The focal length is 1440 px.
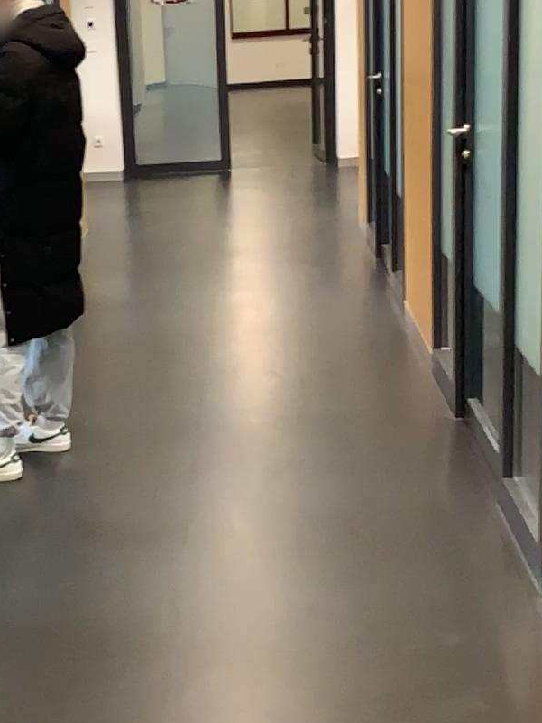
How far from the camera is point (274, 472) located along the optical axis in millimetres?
4657

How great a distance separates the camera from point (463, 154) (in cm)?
505

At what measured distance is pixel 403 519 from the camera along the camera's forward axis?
4.24 meters

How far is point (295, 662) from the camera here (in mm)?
3335

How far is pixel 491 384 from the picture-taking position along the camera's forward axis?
4.75 metres

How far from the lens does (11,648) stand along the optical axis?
344 cm
